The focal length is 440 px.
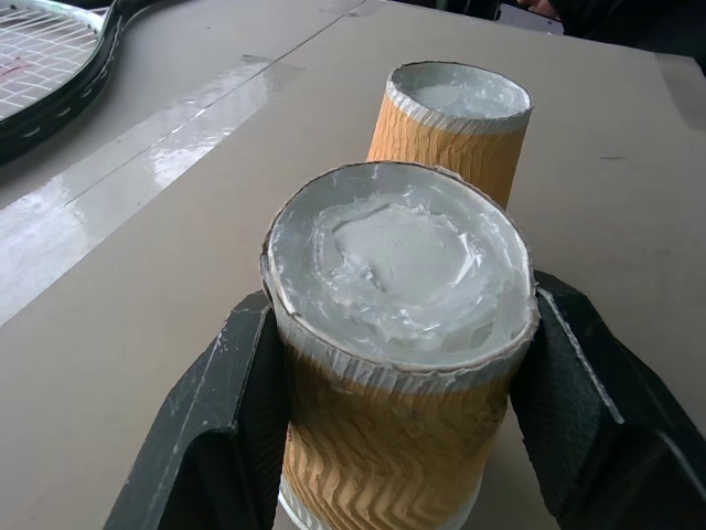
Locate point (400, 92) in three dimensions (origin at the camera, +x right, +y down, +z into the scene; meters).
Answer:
(0.016, -0.058, 0.143)

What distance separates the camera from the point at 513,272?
0.268 feet

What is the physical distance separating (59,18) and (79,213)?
0.278 metres

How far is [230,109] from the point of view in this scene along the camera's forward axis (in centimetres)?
30.0

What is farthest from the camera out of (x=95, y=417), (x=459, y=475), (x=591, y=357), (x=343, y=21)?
(x=343, y=21)

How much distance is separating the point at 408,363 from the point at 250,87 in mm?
313

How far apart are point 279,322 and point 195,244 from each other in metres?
0.136

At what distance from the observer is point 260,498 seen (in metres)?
0.066

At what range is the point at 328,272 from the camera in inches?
3.18

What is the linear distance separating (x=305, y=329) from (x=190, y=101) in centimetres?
28.8

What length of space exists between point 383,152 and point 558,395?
0.362 ft

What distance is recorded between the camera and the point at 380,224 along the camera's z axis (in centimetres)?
9.2

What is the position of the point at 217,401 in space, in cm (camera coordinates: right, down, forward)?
(-1.9, 1.9, 6.1)

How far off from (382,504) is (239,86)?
31.8 centimetres

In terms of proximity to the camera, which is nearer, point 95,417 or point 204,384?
point 204,384

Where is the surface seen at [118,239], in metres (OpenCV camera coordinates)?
(-0.107, -0.013, 0.197)

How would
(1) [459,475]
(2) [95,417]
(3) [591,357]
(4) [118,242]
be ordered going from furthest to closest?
(4) [118,242] > (2) [95,417] > (1) [459,475] > (3) [591,357]

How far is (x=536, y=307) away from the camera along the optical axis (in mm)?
76

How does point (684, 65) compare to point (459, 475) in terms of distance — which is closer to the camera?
point (459, 475)

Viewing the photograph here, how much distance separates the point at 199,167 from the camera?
9.75 inches

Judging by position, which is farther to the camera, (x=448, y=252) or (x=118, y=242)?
(x=118, y=242)

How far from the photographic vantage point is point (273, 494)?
0.072 meters

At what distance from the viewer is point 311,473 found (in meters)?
0.088
